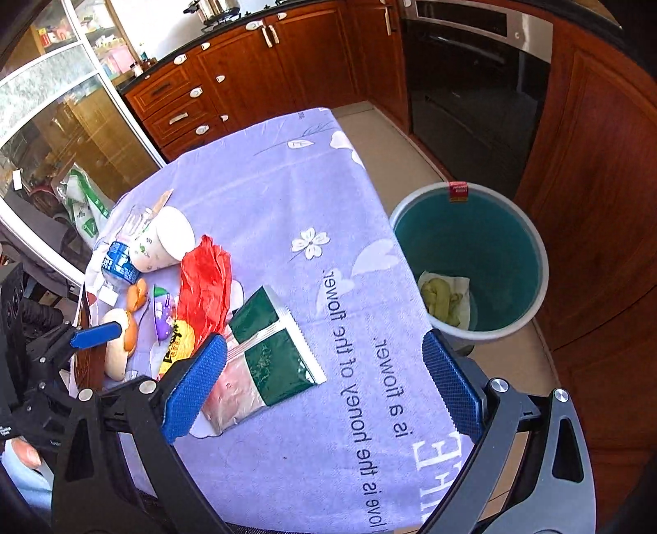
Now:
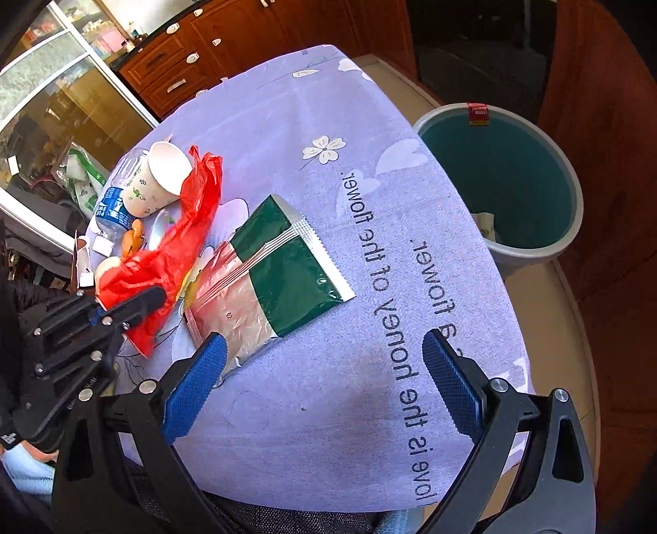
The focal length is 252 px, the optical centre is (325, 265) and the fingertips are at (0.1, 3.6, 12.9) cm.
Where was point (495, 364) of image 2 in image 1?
[432, 435]
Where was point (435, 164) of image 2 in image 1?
[404, 266]
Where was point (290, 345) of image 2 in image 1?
[276, 412]
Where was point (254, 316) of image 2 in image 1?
[249, 389]
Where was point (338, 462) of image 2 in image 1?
[311, 496]
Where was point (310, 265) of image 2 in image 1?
[293, 355]
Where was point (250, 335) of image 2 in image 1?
[245, 402]
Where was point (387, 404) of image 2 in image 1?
[347, 458]
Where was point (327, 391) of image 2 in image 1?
[303, 446]
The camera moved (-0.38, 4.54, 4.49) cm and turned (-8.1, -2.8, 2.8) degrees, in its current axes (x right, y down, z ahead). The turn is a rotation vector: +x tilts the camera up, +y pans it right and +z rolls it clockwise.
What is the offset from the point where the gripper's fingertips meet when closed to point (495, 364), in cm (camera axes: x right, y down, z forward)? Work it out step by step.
In image 1: (432, 435)
Lens distortion: too large to triangulate
Depth ≈ 11.3 cm
Right of the camera ≈ 9.9 cm
Down from the camera ≈ 5.7 cm
Offset = (right, down, depth) - fingertips = (9.9, 5.7, 11.3) - (0.1, 3.6, 12.9) = (9.8, 2.1, -1.6) cm
If I closed now, would that point be between the fingertips? no
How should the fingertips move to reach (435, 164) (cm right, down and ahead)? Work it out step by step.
In image 1: (404, 266)
Lens distortion: too large to triangulate
Depth ≈ 17.4 cm
Right of the camera ≈ 8.7 cm
Down from the camera ≈ -7.9 cm
Offset = (right, down, depth) - fingertips = (8.7, -7.9, 17.4) - (0.1, 3.6, 12.9) = (8.6, -11.5, 4.5) cm
If I closed now, would that point be between the fingertips? no
